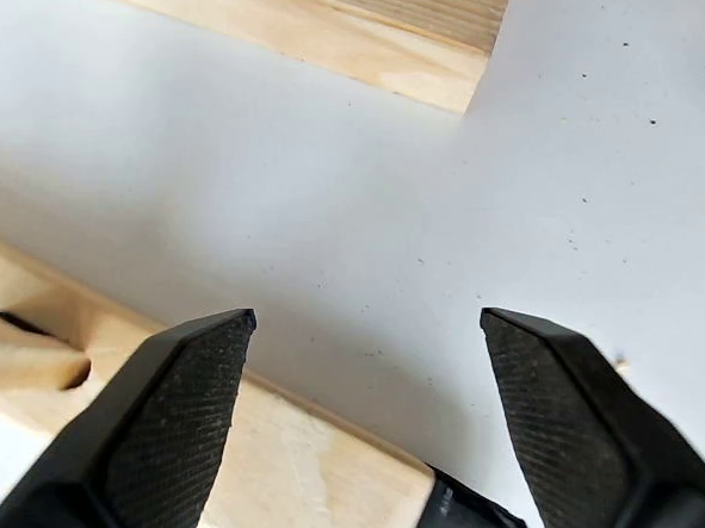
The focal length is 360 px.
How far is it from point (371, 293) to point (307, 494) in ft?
0.220

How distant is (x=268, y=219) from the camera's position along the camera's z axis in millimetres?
139

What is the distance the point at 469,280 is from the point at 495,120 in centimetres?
7.6

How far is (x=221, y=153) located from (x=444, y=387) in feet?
0.401

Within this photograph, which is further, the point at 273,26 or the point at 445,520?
the point at 273,26

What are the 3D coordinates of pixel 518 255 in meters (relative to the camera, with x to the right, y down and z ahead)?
(0.065, -0.003, 0.142)

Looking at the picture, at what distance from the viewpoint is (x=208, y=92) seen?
0.156m

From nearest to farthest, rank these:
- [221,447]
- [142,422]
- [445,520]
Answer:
[142,422] < [221,447] < [445,520]

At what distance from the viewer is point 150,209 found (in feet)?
0.449

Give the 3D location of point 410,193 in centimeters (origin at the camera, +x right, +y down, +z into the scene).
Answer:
(2.4, -2.8, 14.8)

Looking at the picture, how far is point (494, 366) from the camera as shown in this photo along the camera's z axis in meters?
0.090

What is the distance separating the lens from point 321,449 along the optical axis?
0.104 meters

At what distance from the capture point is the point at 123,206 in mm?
136

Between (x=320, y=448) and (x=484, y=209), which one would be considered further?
(x=484, y=209)

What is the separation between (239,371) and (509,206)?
121 millimetres

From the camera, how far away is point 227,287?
0.127 meters

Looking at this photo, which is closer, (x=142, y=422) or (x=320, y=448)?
(x=142, y=422)

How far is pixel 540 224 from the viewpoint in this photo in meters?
0.148

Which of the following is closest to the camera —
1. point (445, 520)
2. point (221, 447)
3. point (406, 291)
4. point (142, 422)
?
point (142, 422)

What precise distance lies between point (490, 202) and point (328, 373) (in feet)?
0.310

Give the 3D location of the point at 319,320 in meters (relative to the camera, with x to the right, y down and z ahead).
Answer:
(-0.012, 0.020, 0.126)

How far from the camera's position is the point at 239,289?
0.128 metres

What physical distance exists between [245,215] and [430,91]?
9.0cm
